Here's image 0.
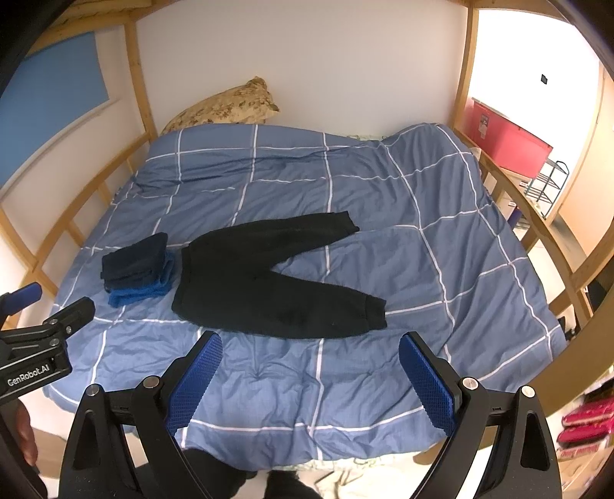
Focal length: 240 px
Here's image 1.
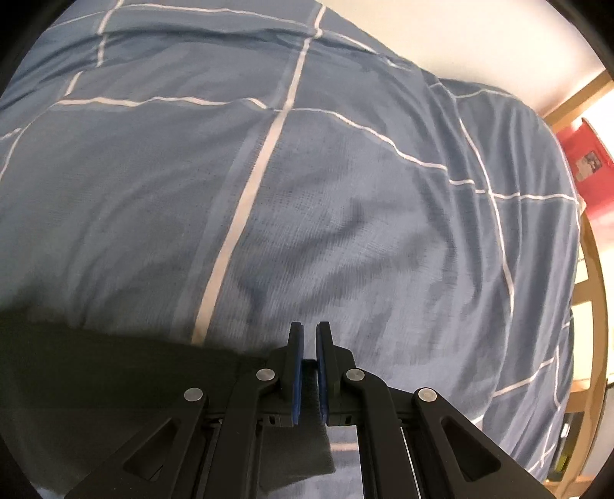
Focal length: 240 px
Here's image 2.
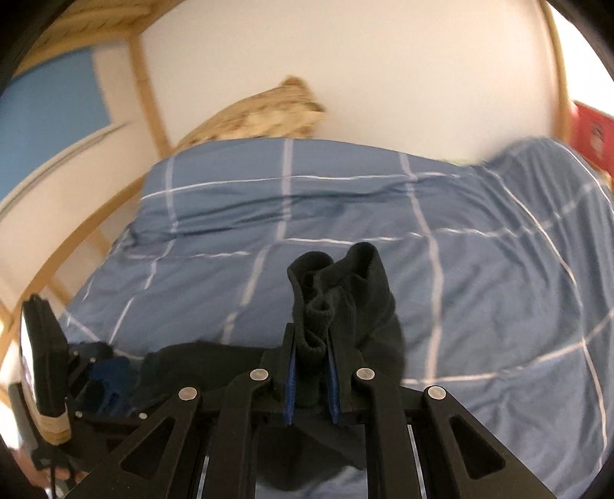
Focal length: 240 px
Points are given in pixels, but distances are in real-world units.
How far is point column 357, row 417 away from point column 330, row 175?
57.7 cm

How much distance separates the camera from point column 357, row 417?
6.2 cm

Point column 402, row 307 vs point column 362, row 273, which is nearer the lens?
point column 362, row 273

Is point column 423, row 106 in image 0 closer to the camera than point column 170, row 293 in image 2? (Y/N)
N

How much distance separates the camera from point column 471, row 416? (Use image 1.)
17.3 cm

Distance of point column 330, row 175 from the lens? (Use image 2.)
56.9 cm

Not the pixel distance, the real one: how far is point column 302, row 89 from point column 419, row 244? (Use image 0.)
99.5 cm

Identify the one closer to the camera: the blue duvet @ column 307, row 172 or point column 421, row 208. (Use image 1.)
the blue duvet @ column 307, row 172

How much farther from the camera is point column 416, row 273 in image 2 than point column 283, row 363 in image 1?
26.1 cm

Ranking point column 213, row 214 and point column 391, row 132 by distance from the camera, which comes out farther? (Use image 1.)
point column 391, row 132

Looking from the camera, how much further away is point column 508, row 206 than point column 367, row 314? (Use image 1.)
10.1 cm

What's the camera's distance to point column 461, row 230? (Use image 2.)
40.7 cm

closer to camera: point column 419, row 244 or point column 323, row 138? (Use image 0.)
point column 419, row 244

